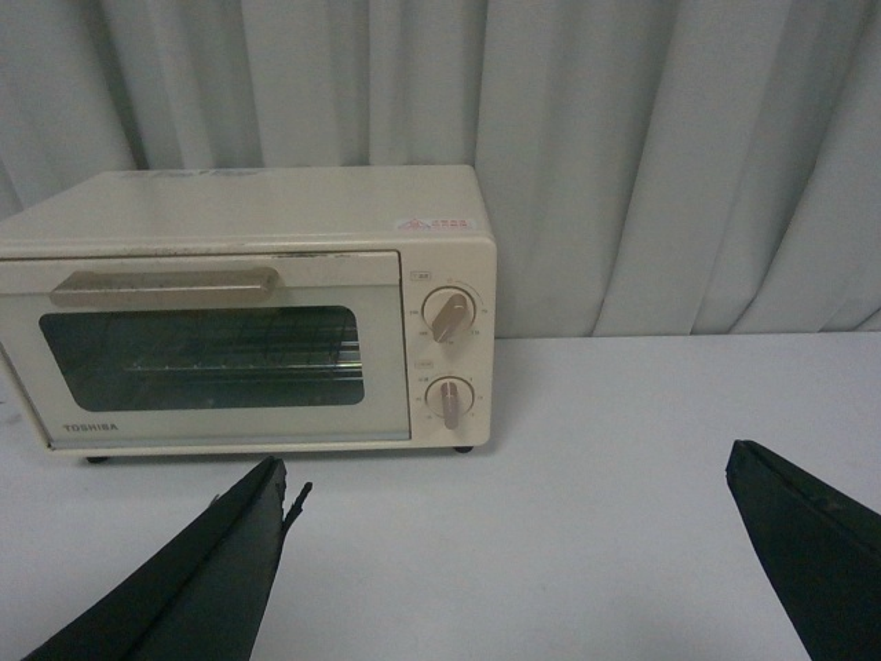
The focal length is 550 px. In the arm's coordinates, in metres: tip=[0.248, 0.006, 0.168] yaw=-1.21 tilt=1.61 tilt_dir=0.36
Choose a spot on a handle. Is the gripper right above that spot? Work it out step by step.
Handle: at (87, 288)
Going straight down, the gripper lands: below the picture
Offset right in the picture ≈ -0.230 m
Offset up in the picture ≈ 0.233 m
Picture right, in the arm's axes = (cos(yaw), sin(yaw)) = (cos(-1.21), sin(-1.21)) = (0.353, -0.936)
Picture up, in the arm's axes = (-sin(yaw), cos(yaw)) = (0.936, 0.353)
Move = offset right × picture right + offset up × picture up = -0.230 × (0.353, -0.936) + 0.233 × (0.936, 0.353) = (0.137, 0.298) m
Target = tip + move = (0.248, 0.006) + (0.137, 0.298) = (0.385, 0.304) m
Distance to move = √(0.137² + 0.298²) = 0.328 m
Lined up (within 0.02 m)? 0.328 ≥ 0.02, so no
